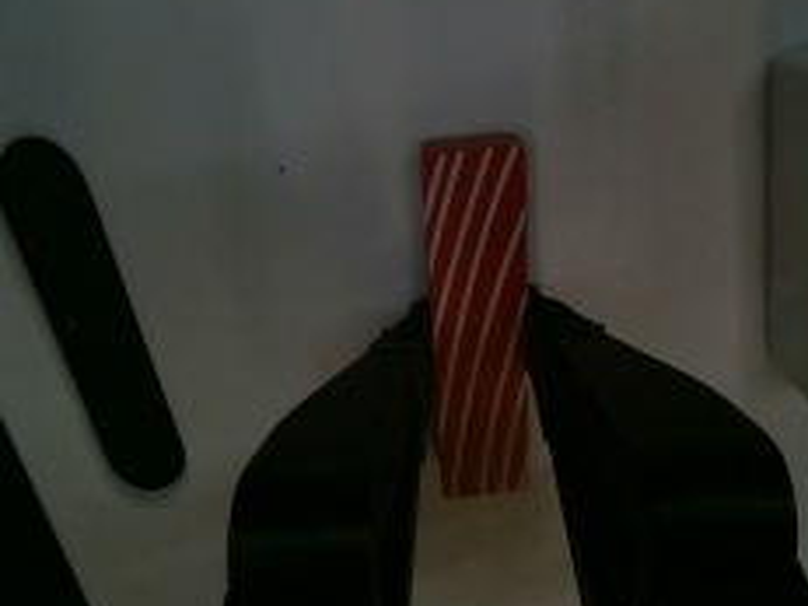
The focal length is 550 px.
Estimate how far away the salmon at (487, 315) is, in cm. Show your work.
Actual size ≈ 2.0 cm
Endpoints: (435, 315), (522, 315)
Apparent size = 522 - 435 = 87 px
Distance from the camera = focal length × actual size / apparent size = 550 × 2.0 / 87 = 12.6 cm
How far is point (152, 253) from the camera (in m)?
0.133
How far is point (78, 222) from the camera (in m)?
0.128
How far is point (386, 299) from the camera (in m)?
0.141
